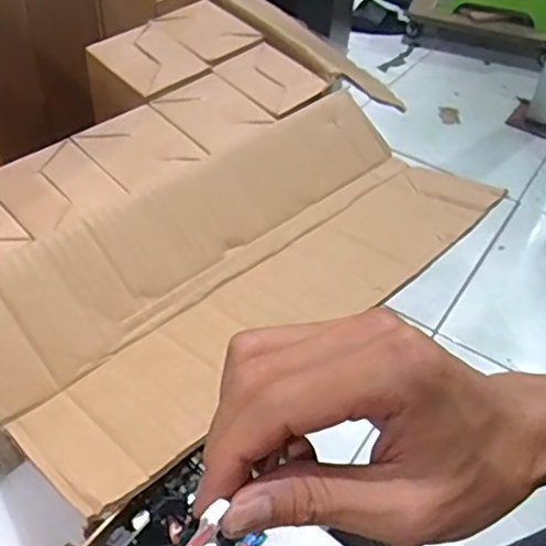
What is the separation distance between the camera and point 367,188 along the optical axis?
546mm

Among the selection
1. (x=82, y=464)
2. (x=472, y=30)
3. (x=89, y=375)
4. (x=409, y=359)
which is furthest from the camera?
(x=472, y=30)

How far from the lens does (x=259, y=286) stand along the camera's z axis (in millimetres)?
451

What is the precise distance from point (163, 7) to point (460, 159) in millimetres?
764

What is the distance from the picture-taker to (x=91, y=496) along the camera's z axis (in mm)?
325

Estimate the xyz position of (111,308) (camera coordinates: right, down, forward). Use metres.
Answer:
(-0.107, 0.023, 0.429)

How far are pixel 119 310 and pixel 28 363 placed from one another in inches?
2.54

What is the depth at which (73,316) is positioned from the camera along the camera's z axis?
42.0cm

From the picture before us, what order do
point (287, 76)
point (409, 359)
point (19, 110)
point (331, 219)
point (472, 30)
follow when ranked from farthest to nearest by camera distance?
point (472, 30) → point (19, 110) → point (287, 76) → point (331, 219) → point (409, 359)

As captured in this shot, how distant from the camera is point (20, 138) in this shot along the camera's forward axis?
0.712 metres

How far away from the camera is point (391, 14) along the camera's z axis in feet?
5.464

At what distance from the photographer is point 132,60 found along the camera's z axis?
568mm

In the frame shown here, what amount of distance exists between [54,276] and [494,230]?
830 millimetres

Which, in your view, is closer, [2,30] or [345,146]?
[345,146]

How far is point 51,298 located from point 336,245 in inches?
8.04

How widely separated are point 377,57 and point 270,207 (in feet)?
3.754

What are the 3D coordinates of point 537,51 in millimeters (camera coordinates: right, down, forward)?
(651, -546, 1515)

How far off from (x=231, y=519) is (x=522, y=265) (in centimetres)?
93.7

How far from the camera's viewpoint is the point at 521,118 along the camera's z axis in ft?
4.457

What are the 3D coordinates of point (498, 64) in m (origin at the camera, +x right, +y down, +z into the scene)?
(0.553, -0.513, 1.519)

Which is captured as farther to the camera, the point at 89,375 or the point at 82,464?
the point at 89,375

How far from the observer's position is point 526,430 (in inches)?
8.70

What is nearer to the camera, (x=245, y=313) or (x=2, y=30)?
(x=245, y=313)
